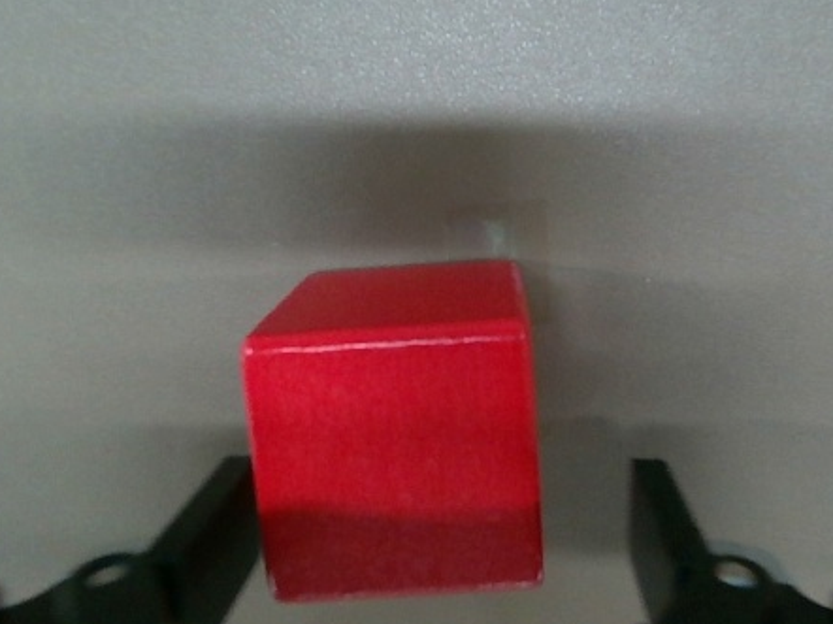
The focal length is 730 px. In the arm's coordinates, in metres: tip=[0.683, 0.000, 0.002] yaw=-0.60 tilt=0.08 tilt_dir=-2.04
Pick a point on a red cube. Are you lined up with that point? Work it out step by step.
Red cube: pixel (396, 430)
Spot straight below the gripper: (446, 484)
Error right in the picture ≈ -0.006 m
Error up in the picture ≈ 0.031 m
Picture right, in the arm's axes = (cos(yaw), sin(yaw)) = (cos(-0.60), sin(-0.60)) = (0.825, -0.565)
Picture up, in the arm's axes = (-sin(yaw), cos(yaw)) = (0.565, 0.825)
Move = error right * picture right + error up * picture up = -0.006 * (0.825, -0.565) + 0.031 * (0.565, 0.825) = (0.013, 0.029) m
Goal = tip + move = (0.683, 0.000) + (0.013, 0.029) = (0.696, 0.029) m
Distance to move = sqrt(0.013^2 + 0.029^2) = 0.032 m
Lined up (within 0.02 m)? 0.032 >= 0.02, so no
